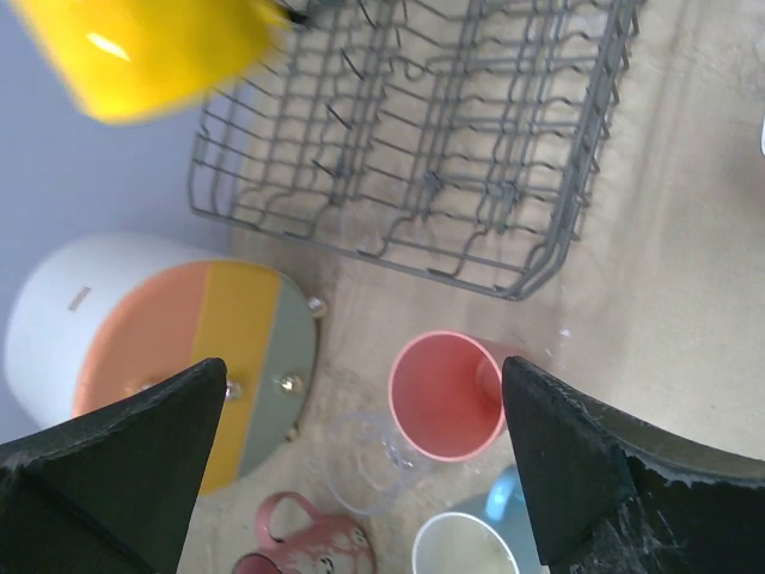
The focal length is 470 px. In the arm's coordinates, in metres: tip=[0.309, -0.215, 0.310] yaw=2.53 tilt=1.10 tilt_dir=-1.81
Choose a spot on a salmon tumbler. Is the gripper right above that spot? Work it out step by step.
Salmon tumbler: pixel (445, 397)
Going straight down, the gripper lands at: (580, 362)
Gap right in the picture ≈ -0.093 m
Gap up in the picture ≈ -0.028 m
Picture right, in the arm's axes = (cos(yaw), sin(yaw)) = (cos(2.53), sin(2.53)) = (-0.819, 0.574)
Picture up, in the arm's axes = (-sin(yaw), cos(yaw)) = (-0.574, -0.819)
Move = gap right * picture right + gap up * picture up = -0.093 * (-0.819, 0.574) + (-0.028) * (-0.574, -0.819) = (0.092, -0.030) m
Goal = tip + move = (0.309, -0.215) + (0.092, -0.030) = (0.401, -0.245) m
Distance to move = sqrt(0.092^2 + (-0.030)^2) = 0.097 m
Lined up (within 0.02 m)? 0.097 >= 0.02, so no
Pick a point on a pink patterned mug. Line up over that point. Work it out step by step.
Pink patterned mug: pixel (305, 544)
Going straight down, the gripper lands at: (580, 362)
Gap right in the picture ≈ -0.235 m
Gap up in the picture ≈ -0.170 m
Picture right, in the arm's axes = (cos(yaw), sin(yaw)) = (cos(2.53), sin(2.53)) = (-0.819, 0.574)
Picture up, in the arm's axes = (-sin(yaw), cos(yaw)) = (-0.574, -0.819)
Move = gap right * picture right + gap up * picture up = -0.235 * (-0.819, 0.574) + (-0.170) * (-0.574, -0.819) = (0.290, 0.004) m
Goal = tip + move = (0.309, -0.215) + (0.290, 0.004) = (0.599, -0.211) m
Distance to move = sqrt(0.290^2 + 0.004^2) = 0.290 m
Lined up before the move (within 0.02 m)? 0.290 >= 0.02, so no
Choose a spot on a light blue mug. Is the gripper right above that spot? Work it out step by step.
Light blue mug: pixel (478, 550)
Going straight down, the gripper lands at: (580, 362)
Gap right in the picture ≈ -0.098 m
Gap up in the picture ≈ -0.172 m
Picture right, in the arm's axes = (cos(yaw), sin(yaw)) = (cos(2.53), sin(2.53)) = (-0.819, 0.574)
Picture up, in the arm's axes = (-sin(yaw), cos(yaw)) = (-0.574, -0.819)
Move = gap right * picture right + gap up * picture up = -0.098 * (-0.819, 0.574) + (-0.172) * (-0.574, -0.819) = (0.179, 0.085) m
Goal = tip + move = (0.309, -0.215) + (0.179, 0.085) = (0.488, -0.130) m
Distance to move = sqrt(0.179^2 + 0.085^2) = 0.198 m
Lined up (within 0.02 m)? 0.198 >= 0.02, so no
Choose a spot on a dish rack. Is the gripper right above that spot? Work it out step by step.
Dish rack: pixel (478, 144)
Going straight down, the gripper lands at: (580, 362)
Gap right in the picture ≈ -0.080 m
Gap up in the picture ≈ 0.210 m
Picture right, in the arm's axes = (cos(yaw), sin(yaw)) = (cos(2.53), sin(2.53)) = (-0.819, 0.574)
Picture up, in the arm's axes = (-sin(yaw), cos(yaw)) = (-0.574, -0.819)
Move = gap right * picture right + gap up * picture up = -0.080 * (-0.819, 0.574) + 0.210 * (-0.574, -0.819) = (-0.055, -0.218) m
Goal = tip + move = (0.309, -0.215) + (-0.055, -0.218) = (0.254, -0.433) m
Distance to move = sqrt((-0.055)^2 + (-0.218)^2) = 0.225 m
Lined up (within 0.02 m)? 0.225 >= 0.02, so no
